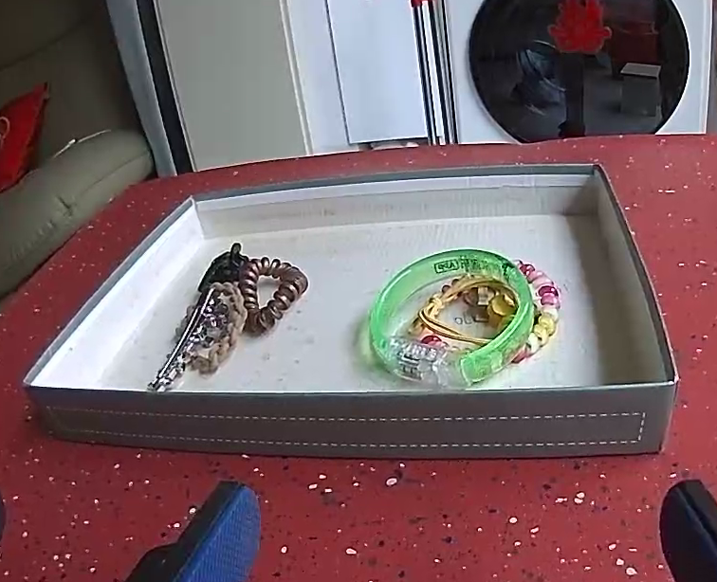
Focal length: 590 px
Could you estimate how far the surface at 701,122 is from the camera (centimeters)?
Roughly 116cm.
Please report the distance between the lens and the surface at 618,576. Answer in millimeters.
The camera is 157mm from the surface at 618,576.
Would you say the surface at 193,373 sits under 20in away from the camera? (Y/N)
Y
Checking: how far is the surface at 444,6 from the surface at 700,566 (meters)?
~1.27m
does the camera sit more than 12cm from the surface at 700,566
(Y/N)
N
